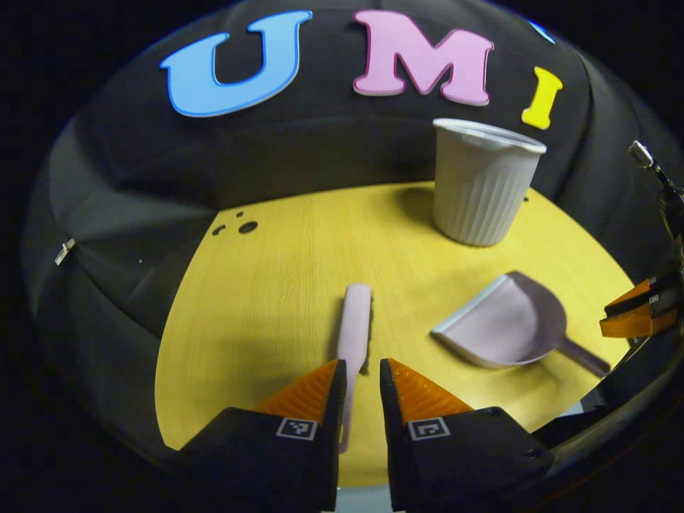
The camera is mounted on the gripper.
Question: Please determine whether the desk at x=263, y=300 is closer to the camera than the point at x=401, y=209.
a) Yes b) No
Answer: a

